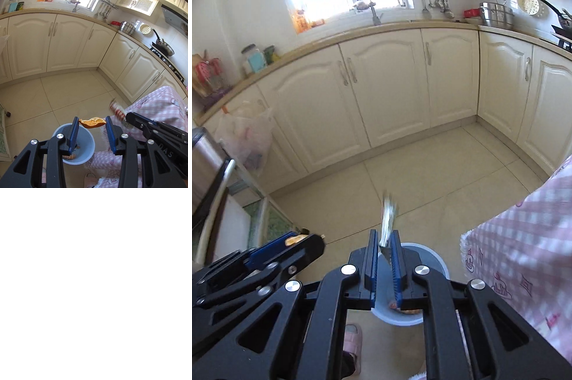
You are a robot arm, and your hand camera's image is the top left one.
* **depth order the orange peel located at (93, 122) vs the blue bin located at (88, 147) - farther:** The blue bin
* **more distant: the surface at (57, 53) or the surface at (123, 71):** The surface at (123, 71)
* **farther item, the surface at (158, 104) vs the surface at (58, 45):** The surface at (58, 45)
